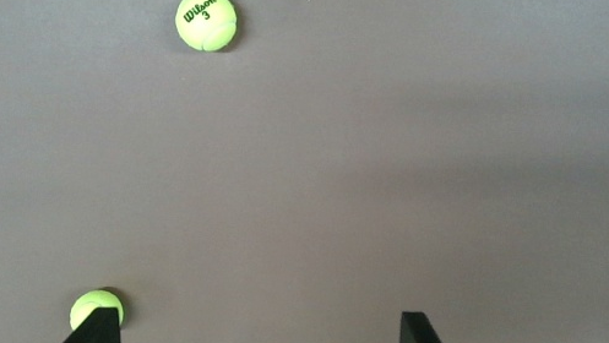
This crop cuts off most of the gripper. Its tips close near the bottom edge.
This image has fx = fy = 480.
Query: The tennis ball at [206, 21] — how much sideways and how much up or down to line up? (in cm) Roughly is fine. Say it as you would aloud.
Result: eight centimetres to the left, then eighteen centimetres up
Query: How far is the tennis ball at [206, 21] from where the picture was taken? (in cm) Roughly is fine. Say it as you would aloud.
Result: fifty-two centimetres
